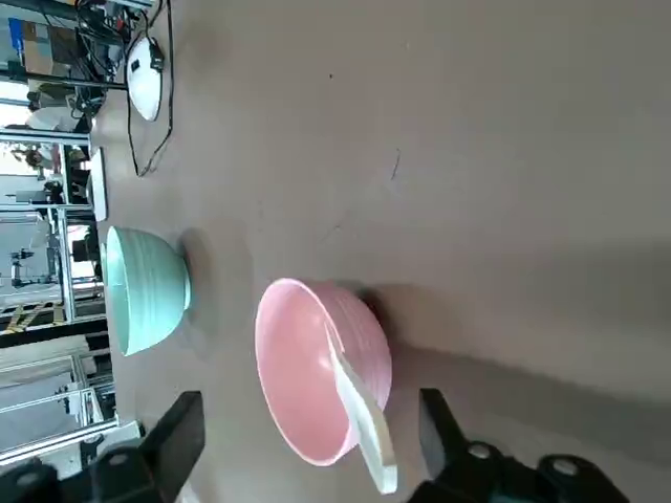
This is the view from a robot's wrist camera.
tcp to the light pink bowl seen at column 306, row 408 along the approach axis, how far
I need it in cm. The remaining forward travel before the fingers are even with the light pink bowl seen at column 306, row 408 is 13.2 cm.
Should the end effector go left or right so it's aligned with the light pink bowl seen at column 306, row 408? The light pink bowl seen at column 306, row 408 is positioned to the gripper's left.
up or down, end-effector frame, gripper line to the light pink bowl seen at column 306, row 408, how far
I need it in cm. Looking through the wrist camera, the vertical separation between the gripper's forward line and the light pink bowl seen at column 306, row 408 is 7.4 cm down.
